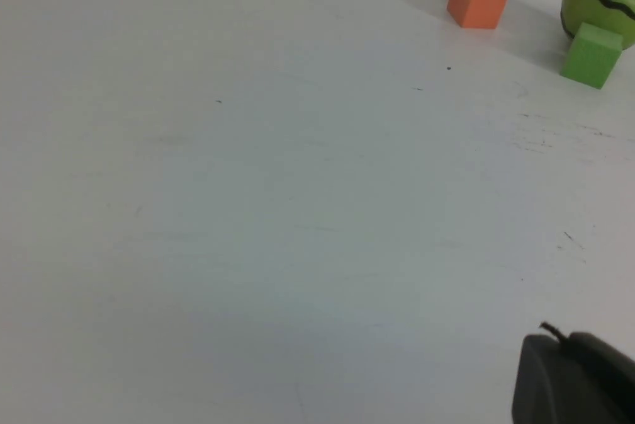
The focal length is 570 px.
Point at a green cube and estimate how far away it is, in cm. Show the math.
Position in the image: (595, 49)
Edges: (570, 47), (614, 64)
Apparent size = √((614 − 570)² + (64 − 47)²) = 47 px
Real size ≈ 3.8 cm
Distance from the camera = focal length × real size / apparent size = 570 × 3.8 / 47 = 46.1 cm
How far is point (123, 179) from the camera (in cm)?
28.5
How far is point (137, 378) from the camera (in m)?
0.210
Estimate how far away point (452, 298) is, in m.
0.271
